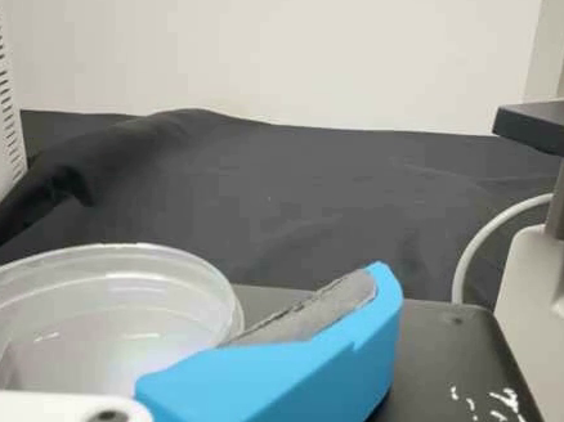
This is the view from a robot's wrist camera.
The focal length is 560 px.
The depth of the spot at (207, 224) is 59.7 centimeters.
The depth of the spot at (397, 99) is 108.8 centimeters.
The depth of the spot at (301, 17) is 105.1 centimeters.
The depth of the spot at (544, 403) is 28.5 centimeters.
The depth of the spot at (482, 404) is 16.8 centimeters.
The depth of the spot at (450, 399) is 17.0 centimeters.
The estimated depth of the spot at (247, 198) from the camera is 66.9 centimeters.
